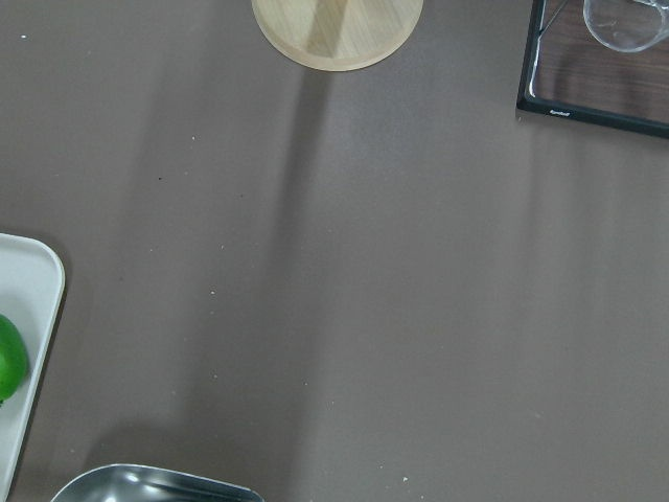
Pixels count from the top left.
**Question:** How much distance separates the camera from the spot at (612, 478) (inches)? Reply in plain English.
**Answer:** The spot at (612, 478) has a depth from the camera of 14.0 in.

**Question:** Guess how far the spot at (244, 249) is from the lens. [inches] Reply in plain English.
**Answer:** The camera is separated from the spot at (244, 249) by 15.3 in.

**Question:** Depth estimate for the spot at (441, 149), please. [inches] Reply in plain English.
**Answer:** The depth at the spot at (441, 149) is 15.7 in.

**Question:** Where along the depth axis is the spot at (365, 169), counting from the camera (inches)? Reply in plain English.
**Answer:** Measured from the camera, the spot at (365, 169) is 15.7 in away.

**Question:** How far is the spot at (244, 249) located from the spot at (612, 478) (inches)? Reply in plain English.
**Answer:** The estimated distance from the spot at (612, 478) to the spot at (244, 249) is 12.9 in.

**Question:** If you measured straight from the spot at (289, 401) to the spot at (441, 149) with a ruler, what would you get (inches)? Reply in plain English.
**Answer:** The spot at (289, 401) and the spot at (441, 149) sit about 9.3 in from each other.

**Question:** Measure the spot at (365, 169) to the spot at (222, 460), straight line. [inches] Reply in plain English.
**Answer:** The spot at (222, 460) lies at a distance from the spot at (365, 169) of about 9.9 in.

